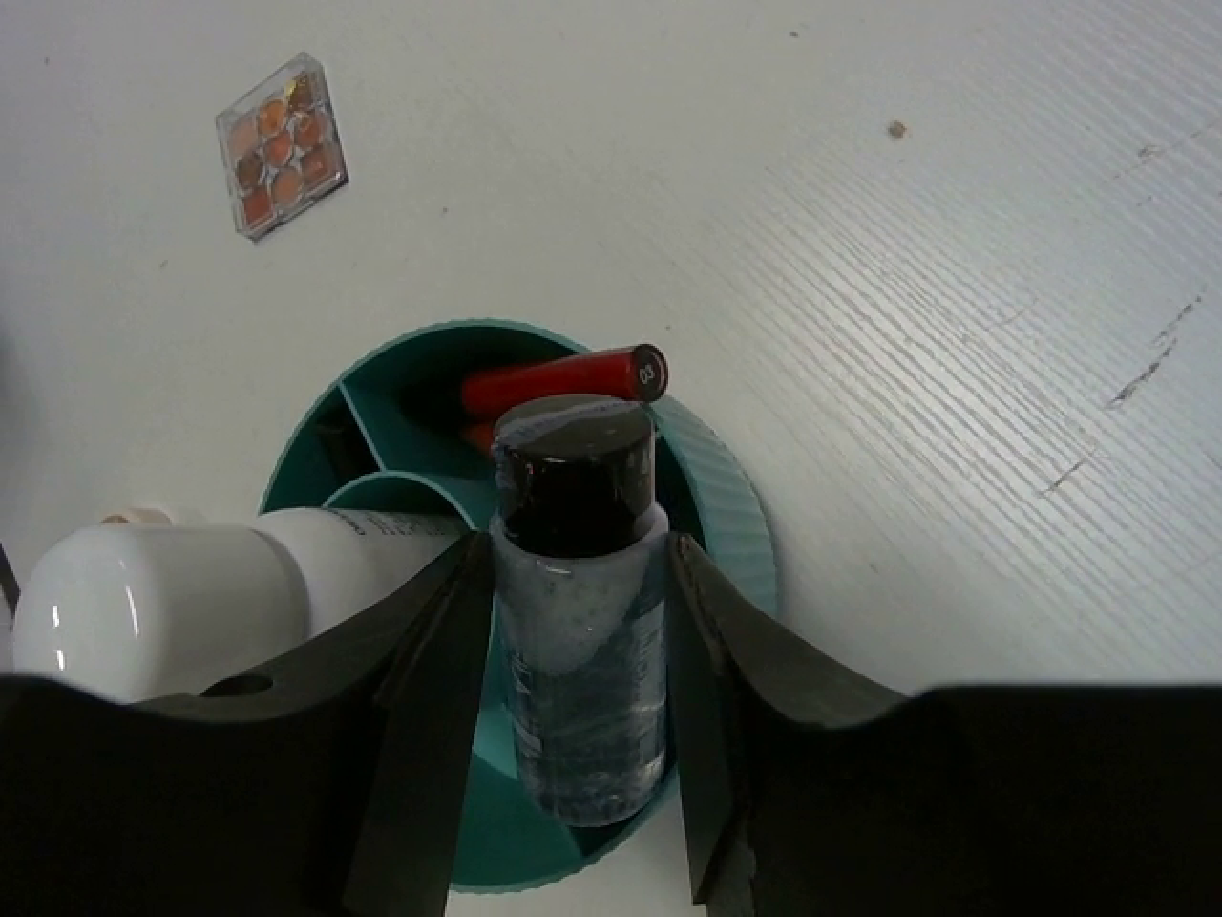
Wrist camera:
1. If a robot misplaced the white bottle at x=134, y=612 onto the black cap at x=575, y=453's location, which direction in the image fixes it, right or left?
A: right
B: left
B
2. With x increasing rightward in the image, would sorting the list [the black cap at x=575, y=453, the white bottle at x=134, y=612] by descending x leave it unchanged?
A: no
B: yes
B
